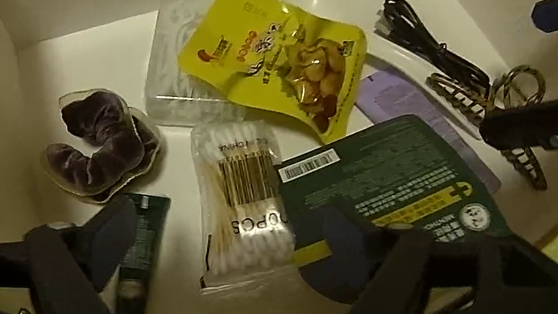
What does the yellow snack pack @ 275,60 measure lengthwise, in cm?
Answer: ~10.2 cm
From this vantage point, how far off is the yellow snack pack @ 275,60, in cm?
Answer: ~24.9 cm
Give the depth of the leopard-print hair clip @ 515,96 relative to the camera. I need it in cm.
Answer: ~26.0 cm
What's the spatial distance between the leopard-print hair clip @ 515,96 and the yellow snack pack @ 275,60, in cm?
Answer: ~16.7 cm
